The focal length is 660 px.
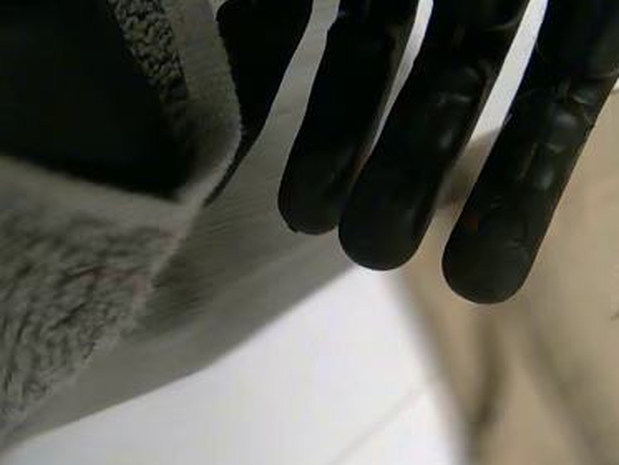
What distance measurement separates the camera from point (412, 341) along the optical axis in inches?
11.70

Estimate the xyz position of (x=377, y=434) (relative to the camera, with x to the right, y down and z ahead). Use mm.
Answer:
(30, 88, 279)

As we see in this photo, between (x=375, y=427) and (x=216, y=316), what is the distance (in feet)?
0.317

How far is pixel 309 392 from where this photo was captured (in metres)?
0.256

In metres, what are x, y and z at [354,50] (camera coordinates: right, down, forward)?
(0.009, -0.037, 0.136)

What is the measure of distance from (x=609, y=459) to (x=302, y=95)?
0.210 meters

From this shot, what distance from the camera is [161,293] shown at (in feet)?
0.707

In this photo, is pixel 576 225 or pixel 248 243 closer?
pixel 248 243

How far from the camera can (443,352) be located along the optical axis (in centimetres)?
29.7

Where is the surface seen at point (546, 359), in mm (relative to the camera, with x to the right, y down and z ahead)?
(105, 56, 289)

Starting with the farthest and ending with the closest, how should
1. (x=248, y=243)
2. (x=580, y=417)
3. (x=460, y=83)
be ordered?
(x=580, y=417)
(x=248, y=243)
(x=460, y=83)

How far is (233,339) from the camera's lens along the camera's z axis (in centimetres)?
23.4

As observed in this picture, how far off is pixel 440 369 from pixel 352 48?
0.200 metres

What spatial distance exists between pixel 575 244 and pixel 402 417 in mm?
108

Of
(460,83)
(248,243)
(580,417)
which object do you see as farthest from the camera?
(580,417)

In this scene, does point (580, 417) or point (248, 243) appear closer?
point (248, 243)

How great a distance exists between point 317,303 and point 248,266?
39 millimetres

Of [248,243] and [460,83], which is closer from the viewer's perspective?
[460,83]

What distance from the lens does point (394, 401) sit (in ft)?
0.945

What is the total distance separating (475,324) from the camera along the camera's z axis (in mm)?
294

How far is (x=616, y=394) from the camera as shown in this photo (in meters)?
0.293

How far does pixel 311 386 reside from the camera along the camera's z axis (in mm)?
257

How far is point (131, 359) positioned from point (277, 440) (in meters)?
0.070
